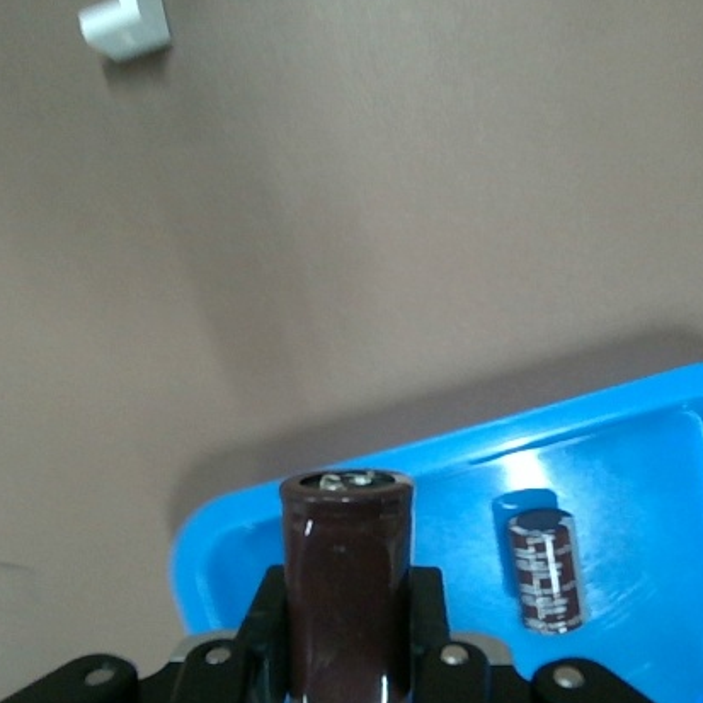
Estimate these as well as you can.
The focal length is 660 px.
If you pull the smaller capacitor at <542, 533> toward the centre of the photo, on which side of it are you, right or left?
Left
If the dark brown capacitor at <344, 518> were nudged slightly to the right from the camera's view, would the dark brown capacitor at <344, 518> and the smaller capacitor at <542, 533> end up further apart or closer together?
Closer together
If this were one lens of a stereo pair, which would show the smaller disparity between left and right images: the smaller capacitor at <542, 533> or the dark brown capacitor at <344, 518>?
The smaller capacitor
